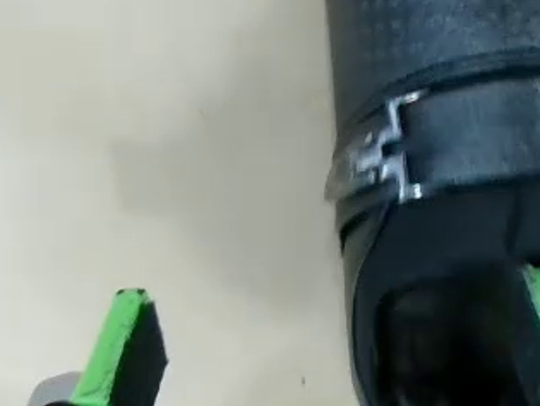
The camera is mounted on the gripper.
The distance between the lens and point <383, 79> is 14 cm.
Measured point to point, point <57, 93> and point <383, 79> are 13 cm apart.
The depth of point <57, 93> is 22 cm.
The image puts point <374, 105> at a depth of 14 cm.
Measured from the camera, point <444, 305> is 14 cm away.
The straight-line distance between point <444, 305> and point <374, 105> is 5 cm.
